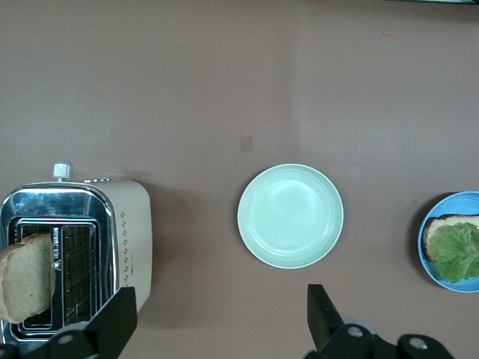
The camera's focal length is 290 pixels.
Operator: Which way should the camera pan to bring the toaster to the centre of the view, left or right?
Robot: left
Operator: If you stood in front of the camera looking at it, would the toaster be on your left?
Robot: no
